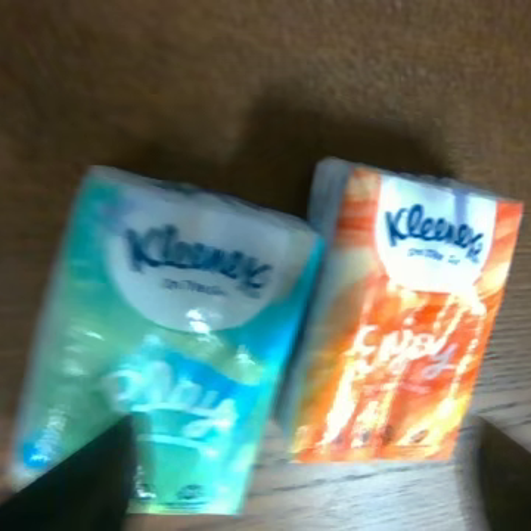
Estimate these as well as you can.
<question>Seen from the camera, in which direction would pushing the teal pack @ (183, 273) sideways never bring it nearer to the orange pack @ (419, 230): left or right?</question>
<answer>Left</answer>
<question>A hand reaching in from which edge of the photo is more likely to knock the orange pack @ (419, 230), right or left?</question>
<answer>Right</answer>
<question>If this photo were printed on thin paper and viewed from the back against a light, which side would the teal pack @ (183, 273) be on, left or right?</question>
<answer>Right</answer>
